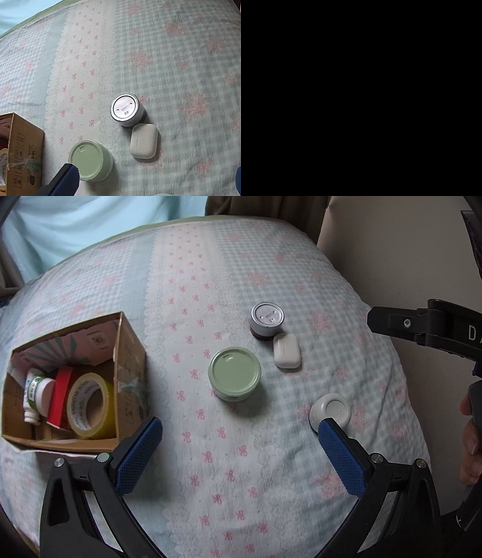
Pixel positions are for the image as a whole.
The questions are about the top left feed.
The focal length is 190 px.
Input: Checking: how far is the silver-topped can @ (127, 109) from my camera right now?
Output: approximately 30.5 cm
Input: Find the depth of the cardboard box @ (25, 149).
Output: approximately 32.1 cm
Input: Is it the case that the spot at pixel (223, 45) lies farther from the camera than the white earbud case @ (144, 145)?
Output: yes
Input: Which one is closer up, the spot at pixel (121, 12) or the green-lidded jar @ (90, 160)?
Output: the green-lidded jar @ (90, 160)
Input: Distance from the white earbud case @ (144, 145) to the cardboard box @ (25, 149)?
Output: approximately 22.9 cm
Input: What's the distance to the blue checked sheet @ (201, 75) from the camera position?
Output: approximately 32.5 cm
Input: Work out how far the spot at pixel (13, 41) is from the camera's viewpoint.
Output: approximately 66.0 cm
